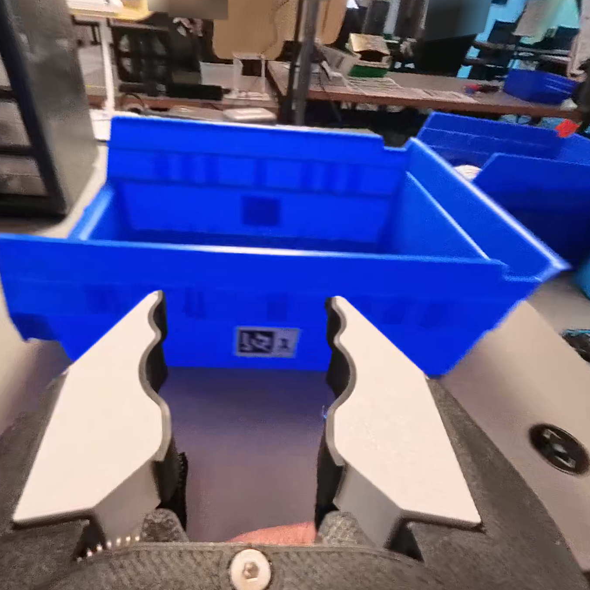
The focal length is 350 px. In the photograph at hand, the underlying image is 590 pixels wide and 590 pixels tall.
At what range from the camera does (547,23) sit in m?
5.641

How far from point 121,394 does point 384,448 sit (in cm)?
6.1

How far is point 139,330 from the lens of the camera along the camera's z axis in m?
0.103

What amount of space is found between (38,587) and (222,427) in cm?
16.4

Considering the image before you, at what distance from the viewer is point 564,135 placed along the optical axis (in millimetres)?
753

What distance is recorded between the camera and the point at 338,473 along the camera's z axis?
70 mm

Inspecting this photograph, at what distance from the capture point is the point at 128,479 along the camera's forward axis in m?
0.059

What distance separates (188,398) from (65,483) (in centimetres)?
16.1

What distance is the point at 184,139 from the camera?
1.057 ft

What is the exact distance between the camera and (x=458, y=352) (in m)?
0.239

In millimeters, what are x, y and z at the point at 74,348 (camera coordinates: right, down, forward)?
(-138, 33, 200)

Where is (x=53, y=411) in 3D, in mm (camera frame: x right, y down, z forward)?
(-55, 27, 71)

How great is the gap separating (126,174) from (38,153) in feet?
0.266

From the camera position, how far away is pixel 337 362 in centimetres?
10.7

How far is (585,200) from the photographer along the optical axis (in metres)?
0.597

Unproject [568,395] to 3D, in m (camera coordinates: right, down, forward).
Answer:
(0.194, 0.075, 0.273)
